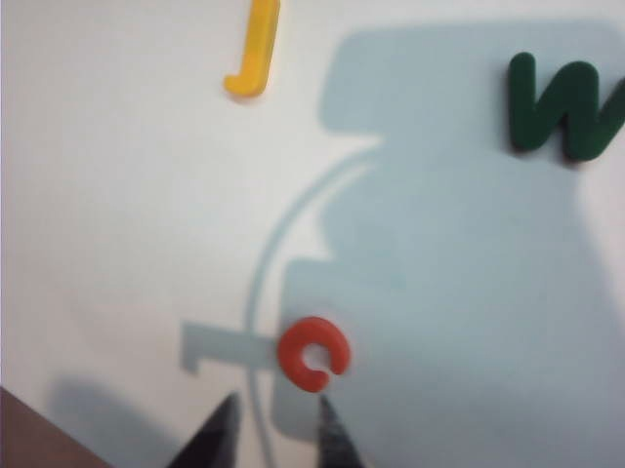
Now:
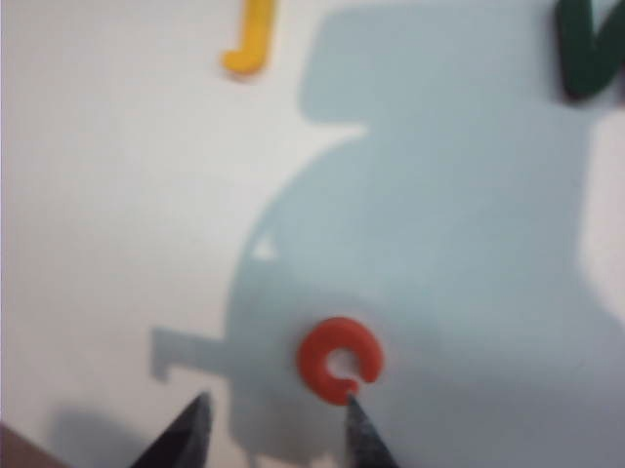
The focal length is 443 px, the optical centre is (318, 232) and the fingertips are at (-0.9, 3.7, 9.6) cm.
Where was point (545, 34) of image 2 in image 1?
[498, 93]
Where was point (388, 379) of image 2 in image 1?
[353, 373]
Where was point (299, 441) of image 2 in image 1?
[275, 419]
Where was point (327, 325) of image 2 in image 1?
[305, 323]
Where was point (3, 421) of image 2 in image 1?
[3, 387]
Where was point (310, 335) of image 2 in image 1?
[290, 329]
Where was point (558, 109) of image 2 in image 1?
[504, 159]
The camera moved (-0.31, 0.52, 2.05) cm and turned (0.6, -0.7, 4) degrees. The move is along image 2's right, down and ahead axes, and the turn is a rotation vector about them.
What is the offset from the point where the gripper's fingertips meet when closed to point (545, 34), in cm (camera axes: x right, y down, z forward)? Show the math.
In image 1: (498, 93)
Lens distortion: small
With the camera's turn undone = (498, 93) rotated by (-0.6, 0.7, -4) degrees = (494, 85)
Shift in x = 494 − 545 = -51 px
Pixels from centre = 494 − 318 = 176 px
Depth = (focal length × move right − pixels from centre × move ahead) / shift = (443 × (-0.31) − 176 × 2.05) / (-51) = (-137.33 − 360.8) / (-51) = -498.13 / (-51) = 9.8 cm
Right of the camera = (x − centre x) × depth / focal length = (545 − 318) × 9.8 / 443 = 5.0 cm
Down from the camera = (y − centre y) × depth / focal length = (34 − 232) × 9.8 / 443 = -4.4 cm
Offset = (right, down, depth) − fingertips = (5.0, -4.4, 9.8) − (-0.9, 3.7, 9.6) = (5.9, -8.1, 0.2) cm
Between the fingers? no
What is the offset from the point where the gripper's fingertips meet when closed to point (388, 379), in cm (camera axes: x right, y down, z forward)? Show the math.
In image 1: (353, 373)
Lens distortion: small, but there's too little parallax to triangulate reliably
Depth ≈ 12.3 cm
Right of the camera = (x − centre x) × depth / focal length = (388 − 318) × 12.3 / 443 = 1.9 cm
Down from the camera = (y − centre y) × depth / focal length = (379 − 232) × 12.3 / 443 = 4.1 cm
Offset = (right, down, depth) − fingertips = (1.9, 4.1, 12.3) − (-0.9, 3.7, 9.6) = (2.8, 0.4, 2.7) cm
Between the fingers? no
